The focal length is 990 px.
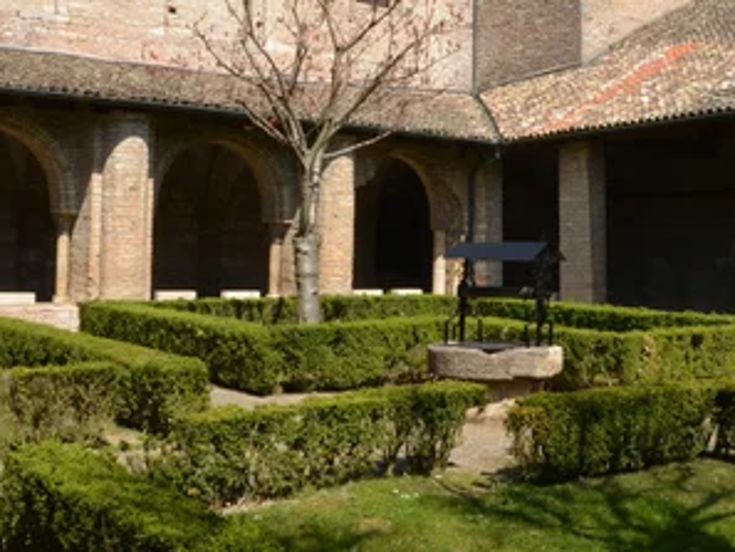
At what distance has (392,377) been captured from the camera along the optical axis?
46.2 feet

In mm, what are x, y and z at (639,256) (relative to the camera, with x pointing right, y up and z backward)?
(6931, 502, -24933)

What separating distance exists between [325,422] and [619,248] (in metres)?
19.1

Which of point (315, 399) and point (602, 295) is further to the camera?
point (602, 295)

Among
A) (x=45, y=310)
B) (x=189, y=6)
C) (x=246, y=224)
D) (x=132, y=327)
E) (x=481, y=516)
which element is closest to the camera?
(x=481, y=516)

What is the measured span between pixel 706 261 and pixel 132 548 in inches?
819

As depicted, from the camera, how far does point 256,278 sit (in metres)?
27.0

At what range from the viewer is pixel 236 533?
4568 millimetres

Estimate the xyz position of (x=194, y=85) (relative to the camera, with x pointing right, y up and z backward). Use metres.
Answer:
(-3.47, 3.84, -20.01)

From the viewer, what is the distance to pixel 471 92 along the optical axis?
26115 millimetres

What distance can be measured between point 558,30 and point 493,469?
1752cm

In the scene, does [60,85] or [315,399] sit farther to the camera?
[60,85]

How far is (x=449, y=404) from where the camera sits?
27.3 ft

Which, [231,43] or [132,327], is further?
[231,43]

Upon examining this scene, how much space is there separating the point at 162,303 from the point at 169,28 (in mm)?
6538

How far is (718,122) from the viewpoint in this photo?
18.0 meters

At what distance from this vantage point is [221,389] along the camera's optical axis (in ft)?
43.1

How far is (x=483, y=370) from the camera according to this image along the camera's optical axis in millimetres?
10755

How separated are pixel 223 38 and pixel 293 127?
650 centimetres

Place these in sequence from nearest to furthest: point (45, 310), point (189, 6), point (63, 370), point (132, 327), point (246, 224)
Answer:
point (63, 370)
point (132, 327)
point (45, 310)
point (189, 6)
point (246, 224)

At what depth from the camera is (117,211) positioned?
1843 cm

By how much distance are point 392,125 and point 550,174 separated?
6.96 meters

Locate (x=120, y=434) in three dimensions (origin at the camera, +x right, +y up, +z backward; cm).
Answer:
(-233, -148, -976)
